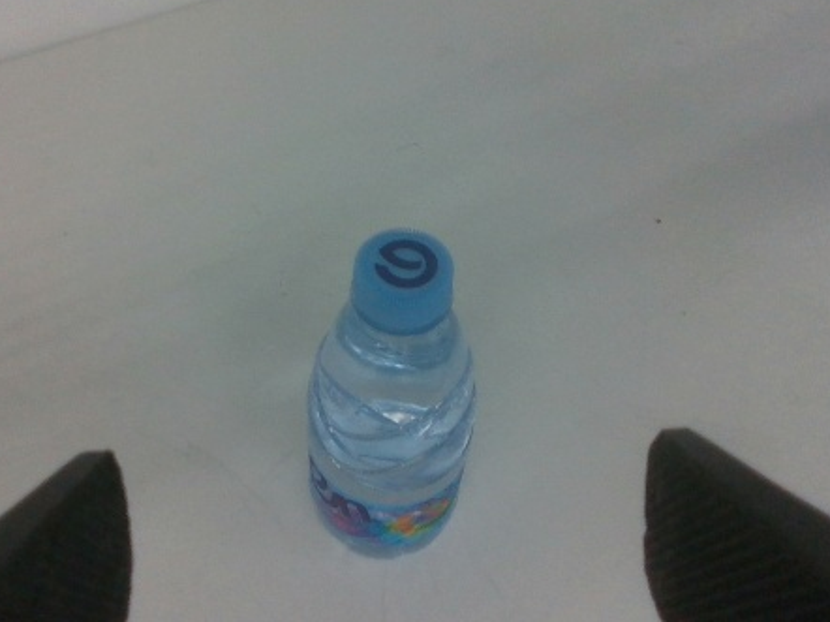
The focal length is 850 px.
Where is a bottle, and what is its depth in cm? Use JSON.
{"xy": [397, 406], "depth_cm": 29.8}
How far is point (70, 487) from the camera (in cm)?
10.2
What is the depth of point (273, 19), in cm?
64.2
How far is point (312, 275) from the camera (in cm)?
47.4
